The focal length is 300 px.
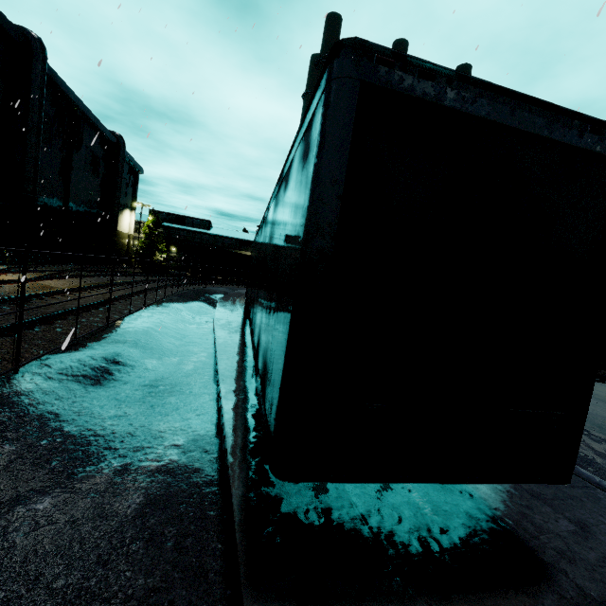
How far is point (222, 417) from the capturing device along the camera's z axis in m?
4.78

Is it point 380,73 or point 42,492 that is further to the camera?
point 42,492

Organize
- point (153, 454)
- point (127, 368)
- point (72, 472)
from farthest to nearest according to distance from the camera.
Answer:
point (127, 368)
point (153, 454)
point (72, 472)

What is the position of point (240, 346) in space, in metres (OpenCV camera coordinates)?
(-1.83, 1.27, 8.95)

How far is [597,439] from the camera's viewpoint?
6.68 m

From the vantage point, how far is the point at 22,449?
3.93 metres

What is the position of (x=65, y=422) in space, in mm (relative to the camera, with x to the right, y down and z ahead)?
(-3636, 1836, 4645)

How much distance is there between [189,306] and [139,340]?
793 centimetres

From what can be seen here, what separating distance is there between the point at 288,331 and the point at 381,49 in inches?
74.2

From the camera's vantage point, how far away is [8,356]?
18.8ft

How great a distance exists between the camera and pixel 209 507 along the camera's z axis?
346 cm

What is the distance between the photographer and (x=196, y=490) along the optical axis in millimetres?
3676

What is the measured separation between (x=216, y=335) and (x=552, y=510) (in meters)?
8.56

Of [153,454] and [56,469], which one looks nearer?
[56,469]

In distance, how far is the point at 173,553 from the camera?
9.37 feet

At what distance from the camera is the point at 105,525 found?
304cm

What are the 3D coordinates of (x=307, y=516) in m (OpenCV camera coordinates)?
(0.04, 2.07, 2.94)

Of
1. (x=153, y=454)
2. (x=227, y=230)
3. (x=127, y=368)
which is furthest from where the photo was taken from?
(x=227, y=230)

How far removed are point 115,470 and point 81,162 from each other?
39.4 metres

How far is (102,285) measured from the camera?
1655 centimetres

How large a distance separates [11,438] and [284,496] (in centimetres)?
376

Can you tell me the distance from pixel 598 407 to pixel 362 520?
10.6 metres

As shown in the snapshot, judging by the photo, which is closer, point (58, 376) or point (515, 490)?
point (515, 490)
